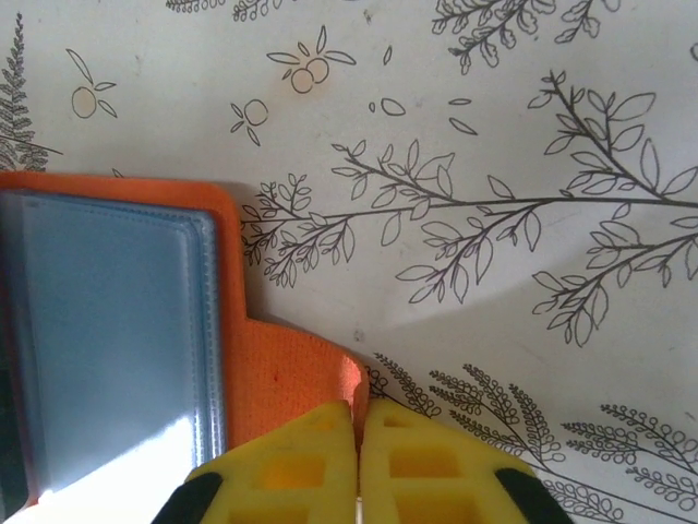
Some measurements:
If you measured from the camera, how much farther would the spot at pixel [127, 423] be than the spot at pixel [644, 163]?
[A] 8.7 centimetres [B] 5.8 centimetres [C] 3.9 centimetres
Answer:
C
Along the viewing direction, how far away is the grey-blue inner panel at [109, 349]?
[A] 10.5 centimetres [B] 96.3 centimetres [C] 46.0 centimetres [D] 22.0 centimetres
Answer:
A
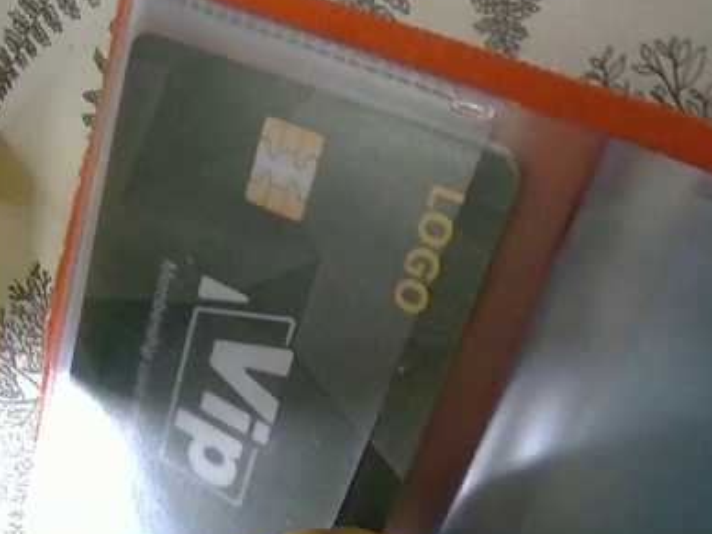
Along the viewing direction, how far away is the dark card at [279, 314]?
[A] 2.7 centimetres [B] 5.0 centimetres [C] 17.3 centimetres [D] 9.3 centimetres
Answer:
D
